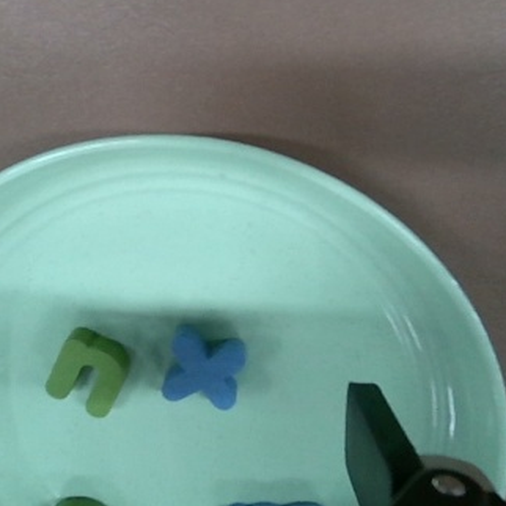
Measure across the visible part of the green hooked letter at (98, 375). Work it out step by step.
Actual size ≈ 2.3 cm
Edges: (57, 357), (121, 386)
Apparent size = sqrt((121 - 57)^2 + (386 - 357)^2) = 70 px
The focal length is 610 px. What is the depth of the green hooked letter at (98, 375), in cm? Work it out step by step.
Depth = focal length * actual size / apparent size = 610 * 2.3 / 70 = 20.0 cm
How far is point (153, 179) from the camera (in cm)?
18.6
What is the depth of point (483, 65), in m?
0.178
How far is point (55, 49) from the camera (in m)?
0.187
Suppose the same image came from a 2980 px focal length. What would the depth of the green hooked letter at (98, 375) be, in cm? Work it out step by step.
Depth = focal length * actual size / apparent size = 2980 * 2.3 / 70 = 97.9 cm
